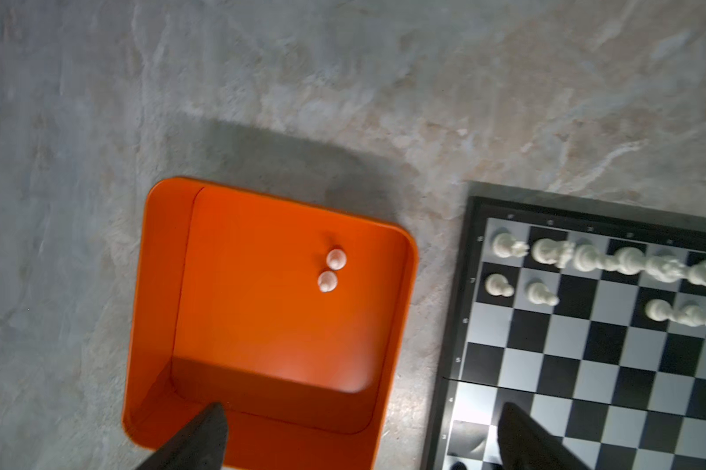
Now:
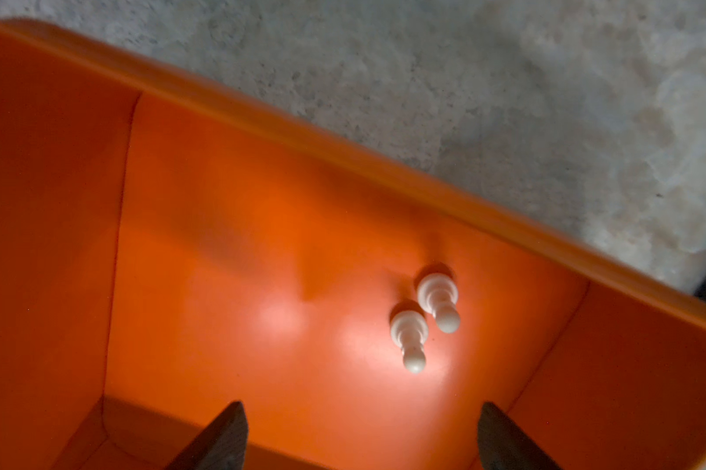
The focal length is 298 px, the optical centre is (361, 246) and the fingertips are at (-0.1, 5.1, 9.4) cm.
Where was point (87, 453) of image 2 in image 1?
[162, 393]
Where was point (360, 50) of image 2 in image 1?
[284, 163]
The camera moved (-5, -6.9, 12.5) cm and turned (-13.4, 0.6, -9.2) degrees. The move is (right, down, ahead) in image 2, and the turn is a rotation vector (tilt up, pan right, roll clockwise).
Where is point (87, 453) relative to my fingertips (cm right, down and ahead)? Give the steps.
Same point in image 1: (162, 393)
Lens distortion: small
Without the rotation = (162, 393) rotated by (13.4, -0.6, 9.2) degrees = (157, 284)
Disparity in y = 284 - 453 = -169 px
Pixels from centre = 284 - 246 = 38 px
Depth = (focal length * move down - pixels from centre * move ahead) / disparity = (298 * (-6.9) - 38 * 12.5) / (-169) = (-2056.2 - 475) / (-169) = -2531.2 / (-169) = 15.0 cm
Right of the camera: about -13.9 cm
Down from the camera: about 9.8 cm
Offset = (right, down, depth) - fingertips = (-13.9, 9.8, 15.0) - (-0.1, 5.1, 9.4) = (-13.8, 4.7, 5.6) cm
If I closed now, would that point be between the fingertips? no
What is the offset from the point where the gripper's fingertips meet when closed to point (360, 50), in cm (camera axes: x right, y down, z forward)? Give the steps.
Same point in image 1: (284, 163)
Lens distortion: small
Without the rotation = (284, 163) rotated by (13.4, -0.6, 9.2) degrees = (294, 68)
Disparity in x = 294 - 360 = -66 px
Pixels from centre = 294 - 361 = -67 px
Depth = (focal length * move right - pixels from centre * move ahead) / disparity = (298 * (-5) - (-67) * 12.5) / (-66) = (-1490 - (-837.5)) / (-66) = -652.5 / (-66) = 9.9 cm
Right of the camera: about 0.0 cm
Down from the camera: about -6.1 cm
Offset = (right, down, depth) - fingertips = (0.0, -6.1, 9.9) - (-0.1, 5.1, 9.4) = (0.1, -11.2, 0.5) cm
If I closed now, would that point be between the fingertips? no
